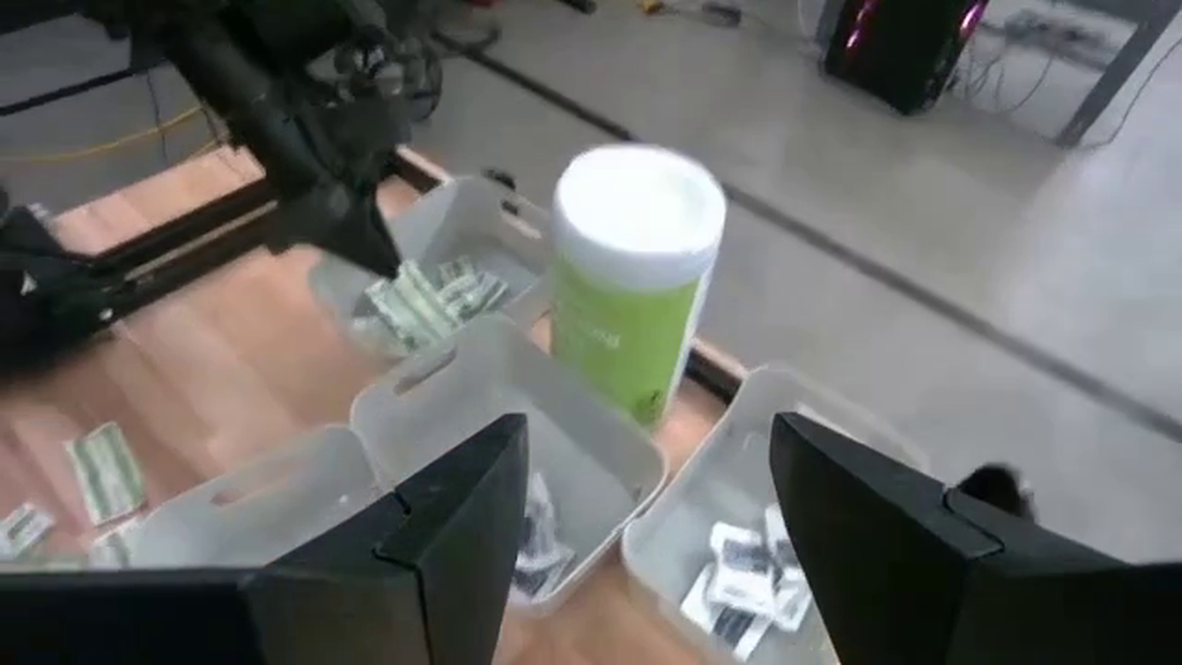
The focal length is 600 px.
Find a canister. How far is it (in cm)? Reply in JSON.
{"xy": [634, 278], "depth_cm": 34.4}
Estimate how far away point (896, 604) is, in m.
0.07
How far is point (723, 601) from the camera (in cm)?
40.0
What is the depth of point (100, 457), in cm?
45.4
